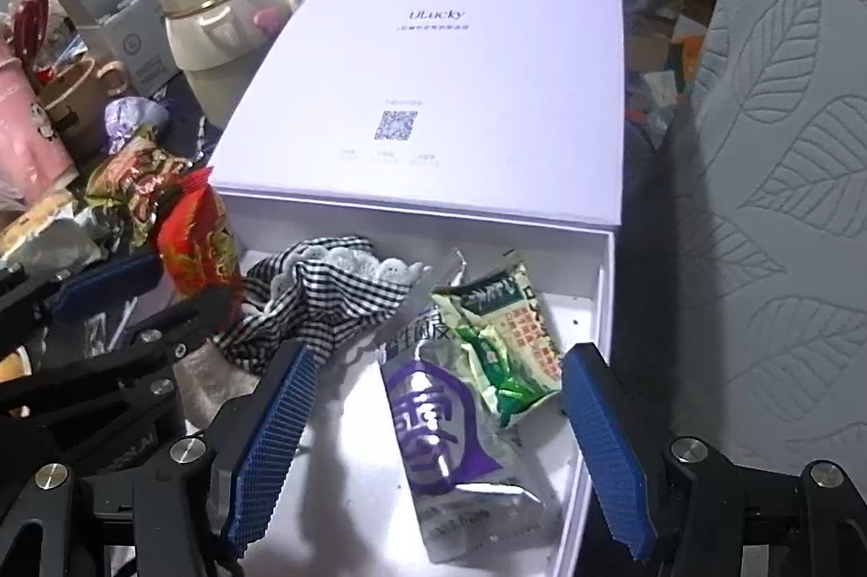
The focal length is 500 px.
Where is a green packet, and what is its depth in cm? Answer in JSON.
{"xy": [495, 314], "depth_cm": 19.9}
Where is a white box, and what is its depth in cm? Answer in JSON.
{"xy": [509, 156], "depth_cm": 22.7}
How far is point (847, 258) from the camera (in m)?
0.26
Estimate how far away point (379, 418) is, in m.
0.22
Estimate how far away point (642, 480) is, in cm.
7.0
